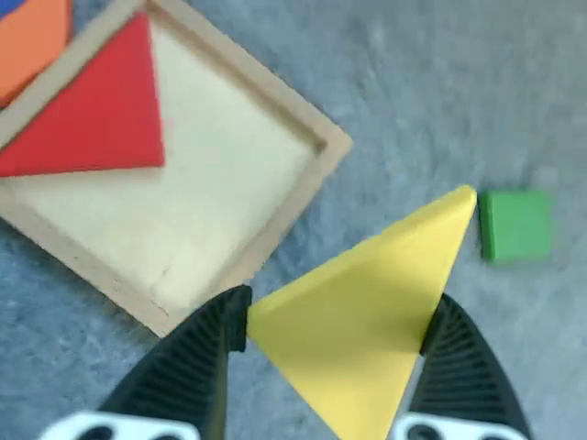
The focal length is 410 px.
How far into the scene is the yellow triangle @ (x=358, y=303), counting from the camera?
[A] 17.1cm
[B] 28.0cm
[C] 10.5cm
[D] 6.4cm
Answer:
[C]
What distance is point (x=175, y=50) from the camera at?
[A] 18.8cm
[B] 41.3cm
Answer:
[A]
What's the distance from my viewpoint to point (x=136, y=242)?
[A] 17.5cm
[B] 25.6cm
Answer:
[A]
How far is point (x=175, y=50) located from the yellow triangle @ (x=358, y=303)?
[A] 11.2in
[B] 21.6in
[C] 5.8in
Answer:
[C]
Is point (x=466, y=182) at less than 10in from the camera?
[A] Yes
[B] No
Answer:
[A]
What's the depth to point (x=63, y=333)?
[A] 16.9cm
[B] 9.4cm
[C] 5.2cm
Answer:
[A]
